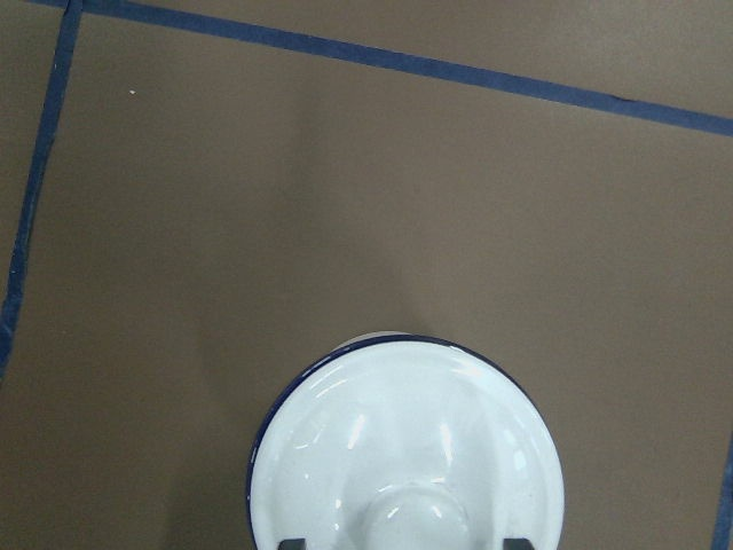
How far is it from the point at (149, 421) over to the point at (598, 386)? Measure in millimeters. Just the number.
243
I'm checking: the point at (512, 252) further than 700 mm from the camera?
No.
depth of the point at (685, 99)
Measure in millimeters. Just the number.
293
Find the distance between the point at (349, 83) and the camera. Measure in millimeters. Just the number.
290
